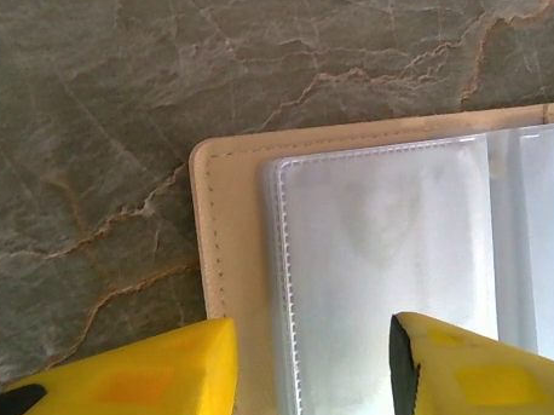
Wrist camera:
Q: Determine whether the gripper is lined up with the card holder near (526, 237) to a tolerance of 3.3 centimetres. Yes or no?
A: no
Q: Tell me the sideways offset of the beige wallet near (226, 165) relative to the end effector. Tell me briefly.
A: 1.7 centimetres left or so.
